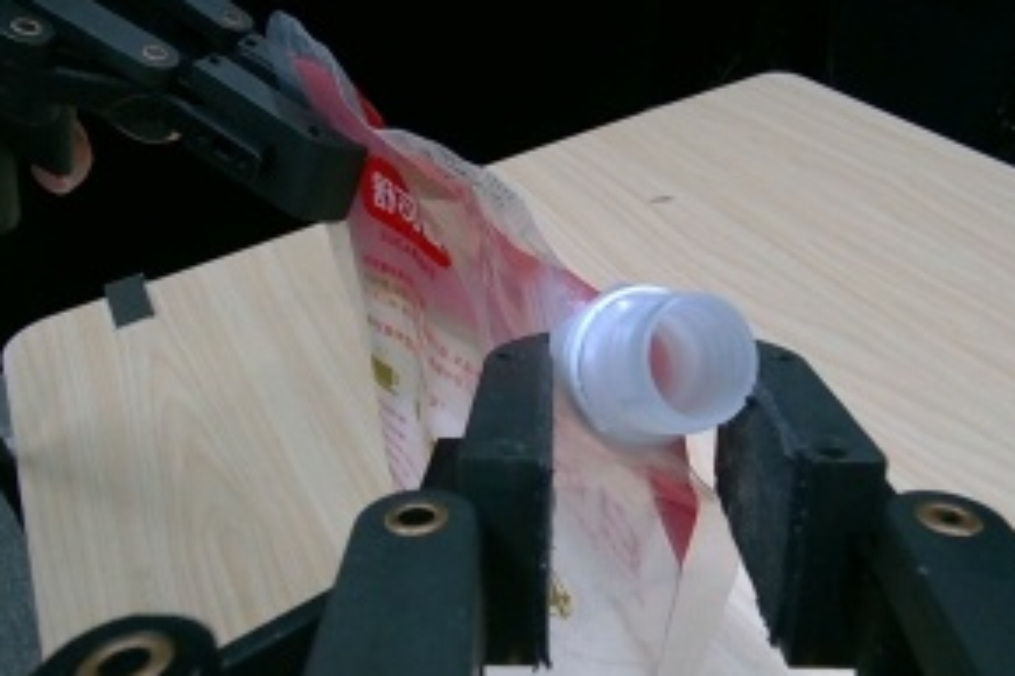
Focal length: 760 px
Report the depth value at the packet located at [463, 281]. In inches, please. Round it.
Roughly 6 inches from the viewpoint.
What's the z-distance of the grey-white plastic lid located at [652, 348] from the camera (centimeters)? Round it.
8 centimeters or so.
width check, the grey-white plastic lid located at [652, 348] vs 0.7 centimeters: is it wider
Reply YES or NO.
YES.
